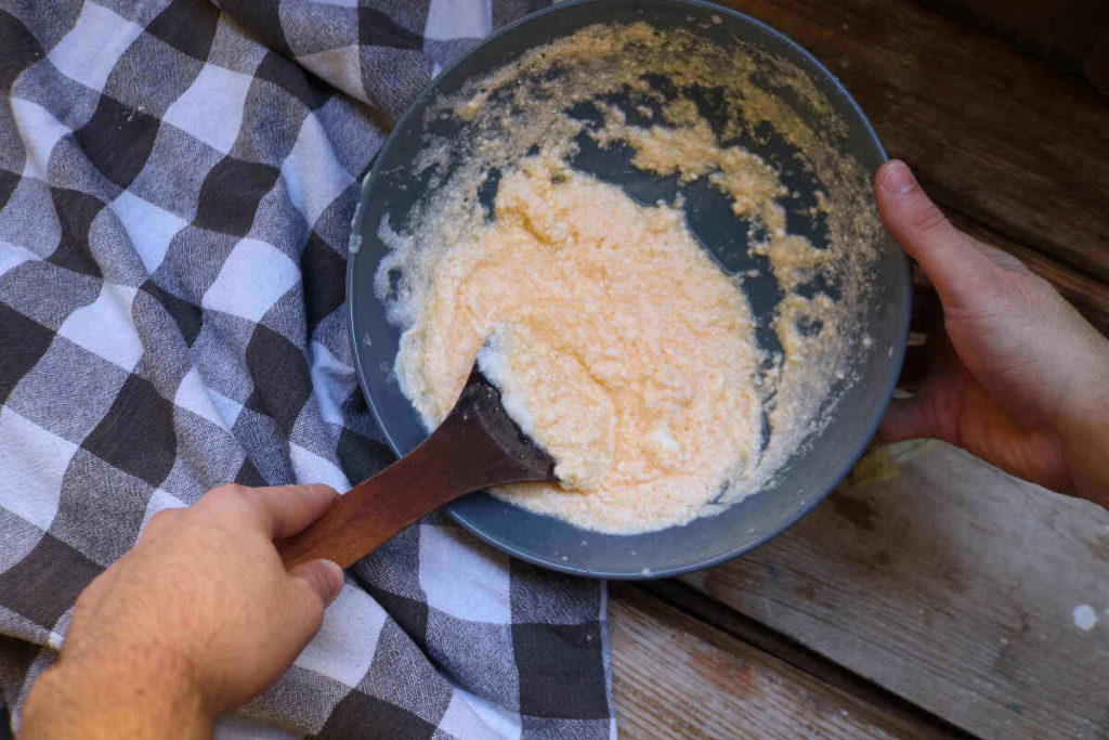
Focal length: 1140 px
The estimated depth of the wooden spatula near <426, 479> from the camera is 52.7 cm.
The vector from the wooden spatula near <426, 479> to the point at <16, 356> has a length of 20.8 cm.
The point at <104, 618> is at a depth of 46.4 cm.
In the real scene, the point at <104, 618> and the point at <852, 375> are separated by 35.4 cm, point to point.
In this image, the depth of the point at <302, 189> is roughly 58.8 cm.
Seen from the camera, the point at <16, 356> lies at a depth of 54.6 cm.
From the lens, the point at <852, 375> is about 55.3 cm away.
